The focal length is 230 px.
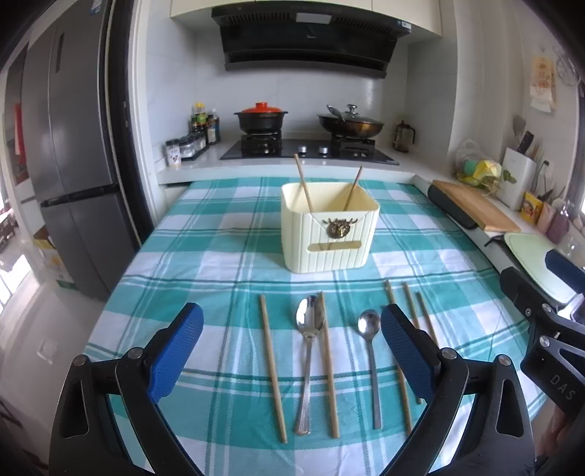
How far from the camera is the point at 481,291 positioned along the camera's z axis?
0.35 m

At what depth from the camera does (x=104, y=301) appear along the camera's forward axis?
1128 mm

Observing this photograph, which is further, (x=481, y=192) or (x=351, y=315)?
(x=481, y=192)

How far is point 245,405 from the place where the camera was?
217 mm

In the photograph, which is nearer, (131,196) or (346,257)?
(346,257)

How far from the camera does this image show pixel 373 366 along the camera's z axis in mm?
260

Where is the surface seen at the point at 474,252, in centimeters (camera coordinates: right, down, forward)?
(49.9, 2.6, 46.6)

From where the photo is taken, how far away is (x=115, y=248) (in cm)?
87.4

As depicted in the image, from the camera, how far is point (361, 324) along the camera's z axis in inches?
12.06

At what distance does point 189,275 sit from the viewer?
1.312ft

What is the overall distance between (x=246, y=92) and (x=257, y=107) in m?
0.32

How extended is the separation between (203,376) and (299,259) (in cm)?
24.8

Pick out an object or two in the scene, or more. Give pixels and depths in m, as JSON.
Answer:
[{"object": "cream holder", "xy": [329, 238], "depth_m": 0.373}]

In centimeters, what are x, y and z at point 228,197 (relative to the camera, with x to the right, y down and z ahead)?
(-19.4, -14.0, 67.7)

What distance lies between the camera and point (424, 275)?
0.41 metres

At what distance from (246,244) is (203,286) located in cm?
14.0

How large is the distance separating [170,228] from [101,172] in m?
0.55

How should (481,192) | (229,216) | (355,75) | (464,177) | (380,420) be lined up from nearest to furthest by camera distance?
(380,420), (229,216), (481,192), (464,177), (355,75)
